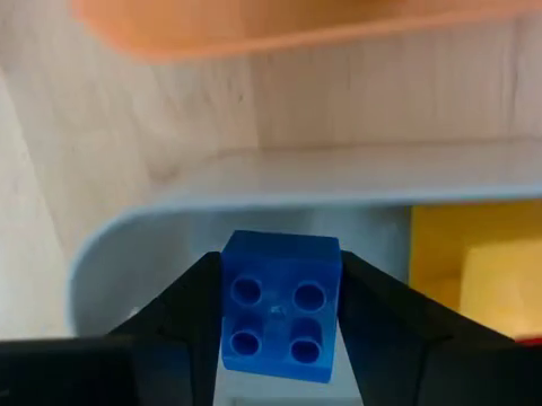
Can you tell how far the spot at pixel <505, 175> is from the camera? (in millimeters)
82mm
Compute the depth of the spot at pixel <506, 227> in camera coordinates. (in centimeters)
10cm
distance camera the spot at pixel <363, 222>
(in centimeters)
15cm
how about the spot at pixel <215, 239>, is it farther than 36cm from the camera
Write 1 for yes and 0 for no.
0
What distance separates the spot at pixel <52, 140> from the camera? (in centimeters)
14cm
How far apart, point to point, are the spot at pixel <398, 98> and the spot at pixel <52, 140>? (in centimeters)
14cm
